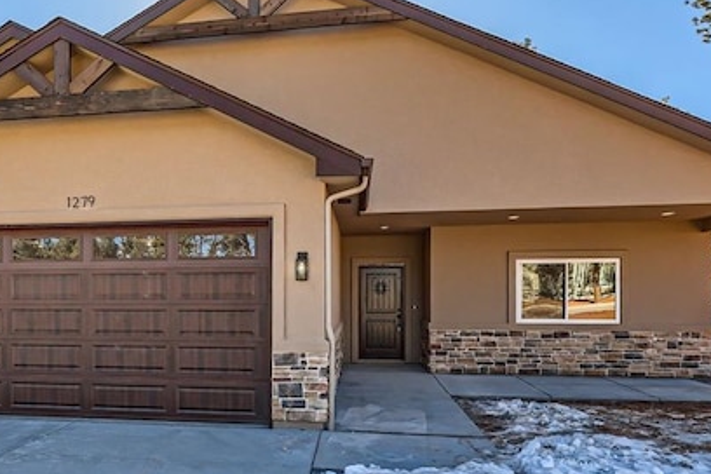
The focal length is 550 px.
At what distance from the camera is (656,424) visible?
741 centimetres

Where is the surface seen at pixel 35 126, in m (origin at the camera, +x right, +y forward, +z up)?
(-4.08, 6.53, 1.41)

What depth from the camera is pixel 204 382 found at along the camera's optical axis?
663cm

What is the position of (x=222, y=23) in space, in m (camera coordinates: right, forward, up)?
(-2.30, 9.15, 3.68)

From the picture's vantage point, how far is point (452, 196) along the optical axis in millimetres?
8929

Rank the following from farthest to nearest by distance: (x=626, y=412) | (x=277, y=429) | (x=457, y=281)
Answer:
(x=457, y=281)
(x=626, y=412)
(x=277, y=429)

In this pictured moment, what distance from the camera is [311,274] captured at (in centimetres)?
645

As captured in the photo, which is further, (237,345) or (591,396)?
(591,396)

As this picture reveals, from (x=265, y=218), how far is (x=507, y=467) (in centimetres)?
358

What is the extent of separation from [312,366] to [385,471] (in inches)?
67.7

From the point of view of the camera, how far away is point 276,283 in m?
6.45

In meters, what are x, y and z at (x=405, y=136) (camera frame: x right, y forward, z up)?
(0.76, 9.03, 1.62)

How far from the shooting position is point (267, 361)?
260 inches

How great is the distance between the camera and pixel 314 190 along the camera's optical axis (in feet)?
21.3

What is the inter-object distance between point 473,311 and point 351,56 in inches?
213

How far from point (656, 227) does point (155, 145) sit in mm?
9457

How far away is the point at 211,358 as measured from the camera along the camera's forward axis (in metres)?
6.63

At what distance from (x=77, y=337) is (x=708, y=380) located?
1078 cm

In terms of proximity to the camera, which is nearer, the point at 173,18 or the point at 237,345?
the point at 237,345

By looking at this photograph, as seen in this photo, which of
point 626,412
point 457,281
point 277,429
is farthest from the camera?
point 457,281

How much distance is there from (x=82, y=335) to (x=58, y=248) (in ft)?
3.87

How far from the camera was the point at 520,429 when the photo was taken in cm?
687

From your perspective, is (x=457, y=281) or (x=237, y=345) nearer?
(x=237, y=345)
